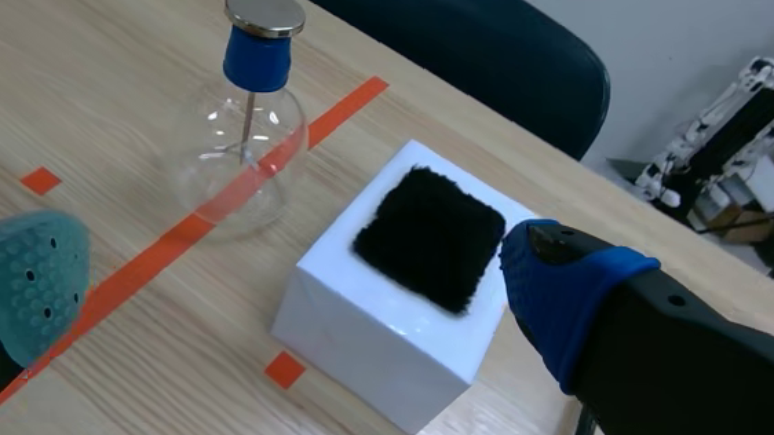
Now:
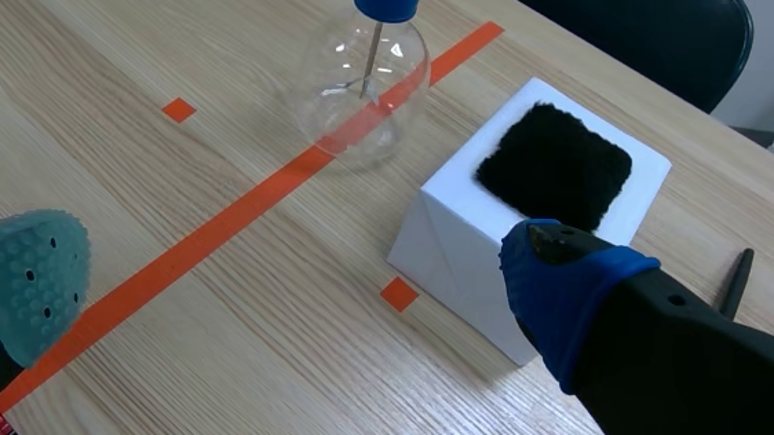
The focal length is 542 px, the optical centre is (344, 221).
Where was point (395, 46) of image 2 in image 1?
[270, 113]
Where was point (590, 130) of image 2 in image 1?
[465, 192]
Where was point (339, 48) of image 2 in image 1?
[211, 116]
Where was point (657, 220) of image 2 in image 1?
hidden
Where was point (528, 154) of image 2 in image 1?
[406, 221]
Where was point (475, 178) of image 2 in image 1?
[352, 250]
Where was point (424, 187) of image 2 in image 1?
[300, 263]
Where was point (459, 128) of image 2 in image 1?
[345, 187]
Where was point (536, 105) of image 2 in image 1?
[413, 169]
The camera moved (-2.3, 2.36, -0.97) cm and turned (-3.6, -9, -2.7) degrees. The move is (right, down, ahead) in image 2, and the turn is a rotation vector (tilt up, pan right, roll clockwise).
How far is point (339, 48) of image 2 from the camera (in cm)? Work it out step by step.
In image 1: (211, 116)
Lens distortion: small
Without the rotation = (211, 116) rotated by (3.6, 9, 2.7) degrees = (303, 79)
Shift in x = 303 - 339 = -36 px
Pixels from centre = 303 - 344 = -41 px
Depth = (focal length · move right - pixels from centre · move ahead) / shift = (542 · (-2.3) - (-41) · (-0.97)) / (-36) = (-1246.6 - 39.77) / (-36) = -1286.37 / (-36) = 35.7 cm
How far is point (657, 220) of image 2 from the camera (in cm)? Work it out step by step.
In image 1: hidden, so can't triangulate
Depth ≈ 43.8 cm
